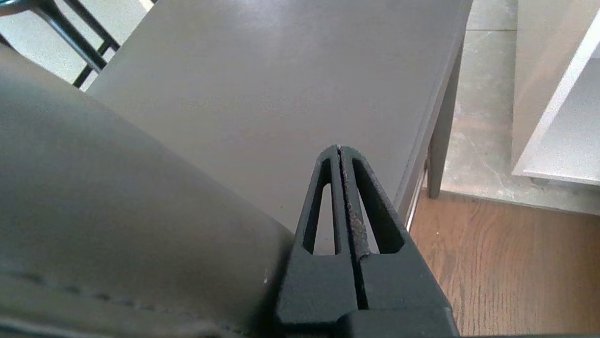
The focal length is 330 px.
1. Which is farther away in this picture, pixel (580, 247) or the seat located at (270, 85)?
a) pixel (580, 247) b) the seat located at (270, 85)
a
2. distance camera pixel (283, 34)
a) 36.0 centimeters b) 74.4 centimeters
a
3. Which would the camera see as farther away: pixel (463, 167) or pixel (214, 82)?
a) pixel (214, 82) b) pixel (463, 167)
b
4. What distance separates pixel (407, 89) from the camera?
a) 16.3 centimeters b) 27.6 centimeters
b
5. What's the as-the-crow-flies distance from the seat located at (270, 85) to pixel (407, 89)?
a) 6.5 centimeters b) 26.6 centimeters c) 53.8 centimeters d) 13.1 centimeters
d
